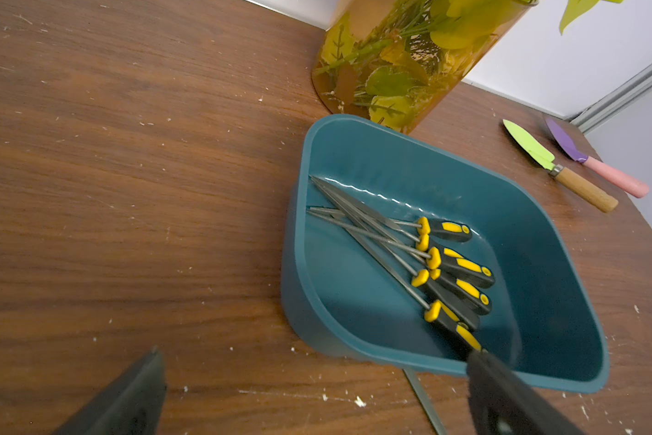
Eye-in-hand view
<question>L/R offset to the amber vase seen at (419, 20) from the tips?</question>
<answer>Approximately 9.4 centimeters right.</answer>
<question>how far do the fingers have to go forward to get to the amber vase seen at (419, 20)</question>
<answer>I'd say 23.8 centimeters.</answer>
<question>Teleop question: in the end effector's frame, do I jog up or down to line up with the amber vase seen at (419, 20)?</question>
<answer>Move up.</answer>
